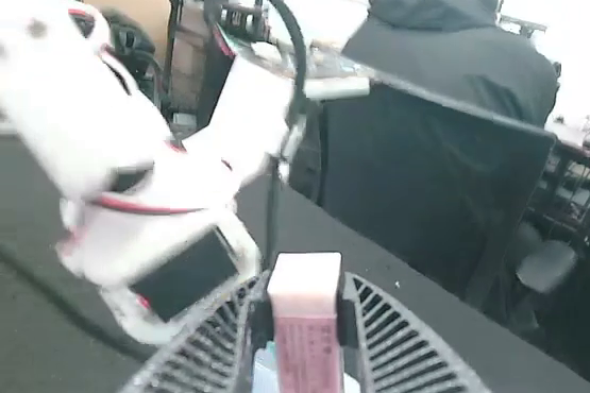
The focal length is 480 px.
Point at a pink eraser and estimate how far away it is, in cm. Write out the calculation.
Location: (305, 277)
Opposite edges: (277, 356), (340, 354)
Apparent size = √((340 - 277)² + (356 - 354)²) = 63 px
Real size ≈ 1.7 cm
Depth = focal length × real size / apparent size = 480 × 1.7 / 63 = 13.0 cm
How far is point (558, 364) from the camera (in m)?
0.47
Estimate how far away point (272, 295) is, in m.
0.12
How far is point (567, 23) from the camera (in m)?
1.65
